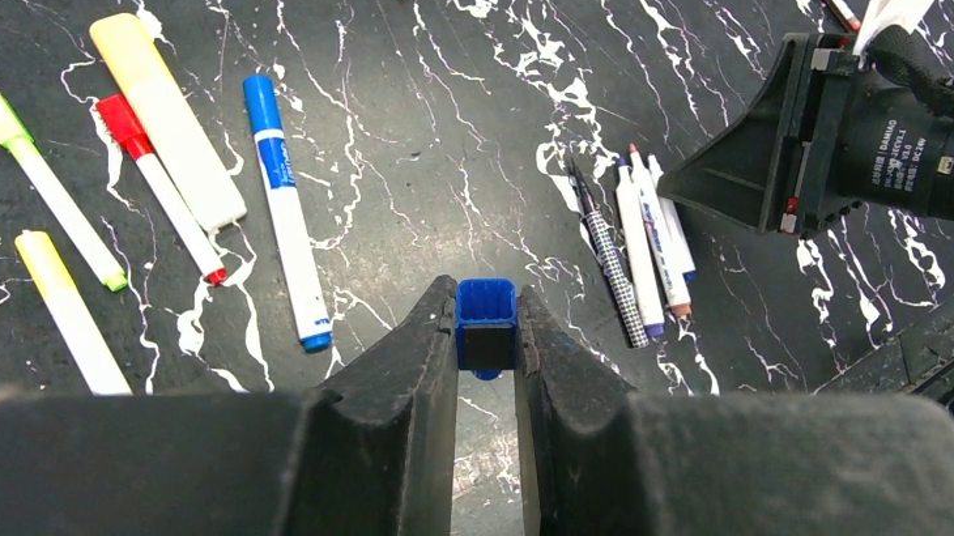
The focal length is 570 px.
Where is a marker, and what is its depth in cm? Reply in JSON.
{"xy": [292, 235], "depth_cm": 28.0}
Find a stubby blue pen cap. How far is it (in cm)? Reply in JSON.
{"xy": [484, 294], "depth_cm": 13.1}
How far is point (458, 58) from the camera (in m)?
0.350
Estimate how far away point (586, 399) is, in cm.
7.4
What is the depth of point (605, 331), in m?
0.331
